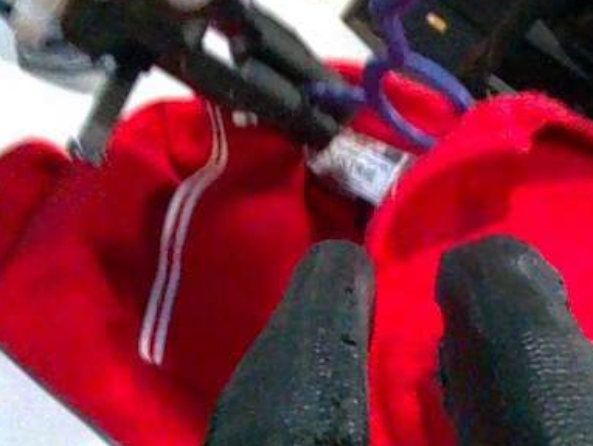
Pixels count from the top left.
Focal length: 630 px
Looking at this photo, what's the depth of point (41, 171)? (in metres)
0.283 metres
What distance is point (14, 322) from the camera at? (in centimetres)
23.4 centimetres
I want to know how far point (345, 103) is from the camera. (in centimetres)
23.3 centimetres
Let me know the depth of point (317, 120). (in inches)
9.2 inches
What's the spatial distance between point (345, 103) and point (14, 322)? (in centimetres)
14.3 centimetres
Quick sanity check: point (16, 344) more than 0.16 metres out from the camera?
yes
